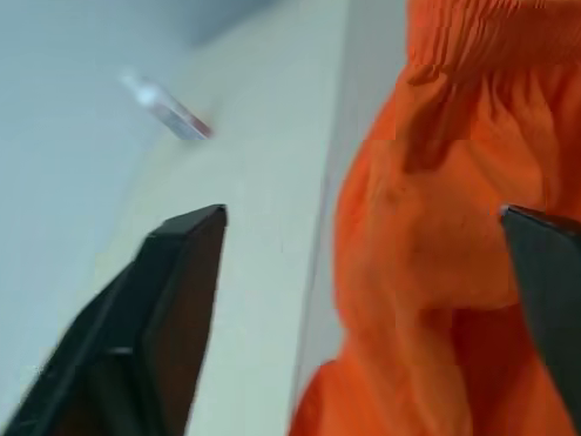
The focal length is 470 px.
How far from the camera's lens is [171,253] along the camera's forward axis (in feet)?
0.250

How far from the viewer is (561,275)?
79 millimetres

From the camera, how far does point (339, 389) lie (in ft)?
0.834

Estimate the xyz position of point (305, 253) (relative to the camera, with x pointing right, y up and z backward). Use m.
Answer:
(0.012, -0.028, -0.372)

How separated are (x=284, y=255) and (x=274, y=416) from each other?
0.126 metres

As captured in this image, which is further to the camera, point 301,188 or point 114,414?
point 301,188

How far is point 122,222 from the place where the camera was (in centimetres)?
62.3

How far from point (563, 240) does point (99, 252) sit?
0.622 m

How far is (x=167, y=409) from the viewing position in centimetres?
7.1

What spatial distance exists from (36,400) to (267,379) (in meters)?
0.283

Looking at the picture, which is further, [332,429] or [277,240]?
[277,240]

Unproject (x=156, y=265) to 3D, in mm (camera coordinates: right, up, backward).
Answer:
(-21, -7, -74)

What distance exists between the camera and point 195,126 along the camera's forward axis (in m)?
0.611

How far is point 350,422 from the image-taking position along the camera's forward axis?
0.234 m

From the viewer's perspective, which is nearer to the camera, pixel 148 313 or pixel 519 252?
pixel 148 313

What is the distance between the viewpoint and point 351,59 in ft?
1.587

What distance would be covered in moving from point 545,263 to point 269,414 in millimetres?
264
